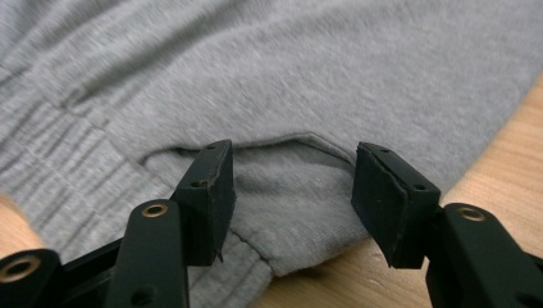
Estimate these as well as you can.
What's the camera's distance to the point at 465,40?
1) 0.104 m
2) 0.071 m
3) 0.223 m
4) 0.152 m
4)
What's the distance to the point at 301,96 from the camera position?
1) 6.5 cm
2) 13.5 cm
2)
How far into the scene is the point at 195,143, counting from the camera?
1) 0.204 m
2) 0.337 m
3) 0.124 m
3)
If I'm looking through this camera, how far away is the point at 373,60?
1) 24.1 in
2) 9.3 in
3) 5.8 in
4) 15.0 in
3)
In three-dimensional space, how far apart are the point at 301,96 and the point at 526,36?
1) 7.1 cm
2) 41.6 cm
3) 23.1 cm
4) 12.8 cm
4)
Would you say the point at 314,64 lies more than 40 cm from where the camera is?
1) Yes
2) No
2)
